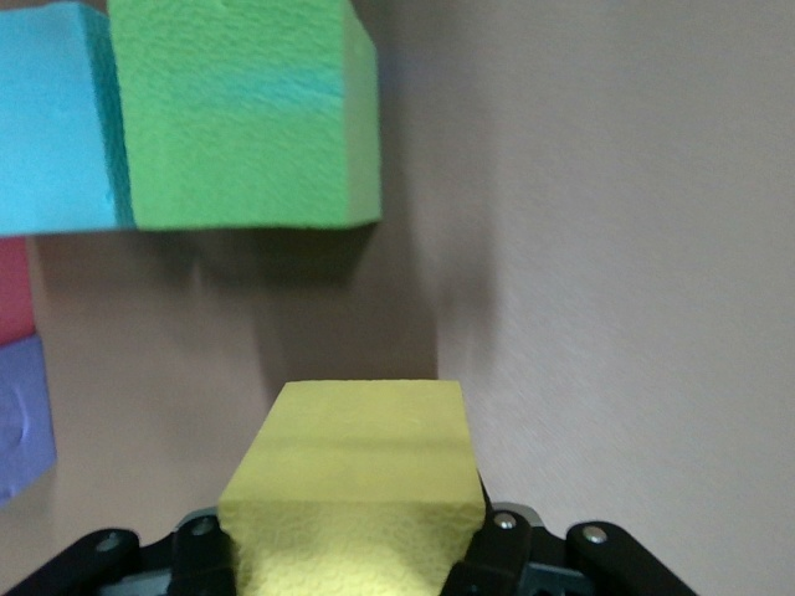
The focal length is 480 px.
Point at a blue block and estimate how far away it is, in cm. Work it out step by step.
Location: (26, 421)
Opposite edges: (27, 338), (27, 486)
Size in the image = 486 - 338 = 148 px
Real size ≈ 6.2 cm
Distance = focal length · real size / size in the image = 480 · 6.2 / 148 = 20.1 cm
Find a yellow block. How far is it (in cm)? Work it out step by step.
Location: (352, 497)
Opposite edges: (226, 488), (480, 488)
Size in the image = 480 - 226 = 254 px
Real size ≈ 5.9 cm
Distance = focal length · real size / size in the image = 480 · 5.9 / 254 = 11.1 cm
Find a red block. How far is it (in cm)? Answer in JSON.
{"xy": [18, 325], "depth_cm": 19.0}
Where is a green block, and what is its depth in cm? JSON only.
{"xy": [250, 96], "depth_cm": 12.1}
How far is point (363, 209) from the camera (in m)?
0.150
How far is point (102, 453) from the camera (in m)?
0.212
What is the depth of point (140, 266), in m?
0.194
